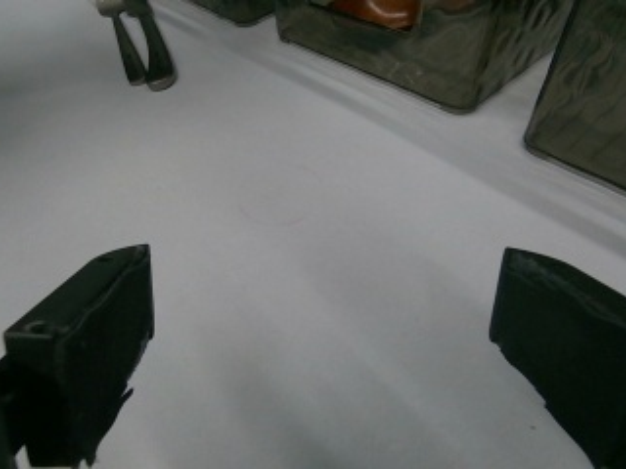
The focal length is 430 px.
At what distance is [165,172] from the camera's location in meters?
0.21

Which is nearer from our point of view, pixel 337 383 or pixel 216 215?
pixel 337 383

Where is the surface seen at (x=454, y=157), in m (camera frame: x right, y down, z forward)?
(0.064, -0.035, 0.199)

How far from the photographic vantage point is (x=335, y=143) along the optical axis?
8.33 inches

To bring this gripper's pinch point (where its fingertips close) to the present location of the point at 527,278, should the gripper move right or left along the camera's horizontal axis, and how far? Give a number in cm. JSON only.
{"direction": "right", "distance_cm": 4.1}

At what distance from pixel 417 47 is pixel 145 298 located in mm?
187

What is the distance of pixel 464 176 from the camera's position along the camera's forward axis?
0.626ft

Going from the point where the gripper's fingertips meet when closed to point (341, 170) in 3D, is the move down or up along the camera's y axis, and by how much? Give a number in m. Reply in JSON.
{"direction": "up", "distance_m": 0.036}

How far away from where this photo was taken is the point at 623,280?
15.4cm

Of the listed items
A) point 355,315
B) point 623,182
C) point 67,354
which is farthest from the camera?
point 623,182

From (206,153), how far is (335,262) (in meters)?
0.10

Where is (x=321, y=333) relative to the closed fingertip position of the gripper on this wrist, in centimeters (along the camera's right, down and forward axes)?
(0.3, 2.8, 3.5)

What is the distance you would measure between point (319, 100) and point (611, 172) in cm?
13.8

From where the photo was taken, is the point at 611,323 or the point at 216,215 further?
the point at 216,215

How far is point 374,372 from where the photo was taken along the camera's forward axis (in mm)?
137

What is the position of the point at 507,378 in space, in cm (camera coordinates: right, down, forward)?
(5.9, 4.4, 13.4)

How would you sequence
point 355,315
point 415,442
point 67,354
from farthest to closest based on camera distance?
point 355,315 → point 415,442 → point 67,354

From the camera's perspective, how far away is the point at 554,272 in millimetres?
81

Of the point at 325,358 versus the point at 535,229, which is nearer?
the point at 325,358

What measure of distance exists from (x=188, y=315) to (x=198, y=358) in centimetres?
1.8

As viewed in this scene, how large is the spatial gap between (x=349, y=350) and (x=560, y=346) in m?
0.07

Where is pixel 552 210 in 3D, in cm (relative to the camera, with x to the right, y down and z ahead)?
(9.5, -1.0, 17.6)

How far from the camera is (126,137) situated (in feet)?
0.75

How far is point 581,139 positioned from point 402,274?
0.313 ft

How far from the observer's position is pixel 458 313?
0.15 metres

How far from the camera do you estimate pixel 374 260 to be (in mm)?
165

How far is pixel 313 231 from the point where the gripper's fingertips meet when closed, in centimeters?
6.4
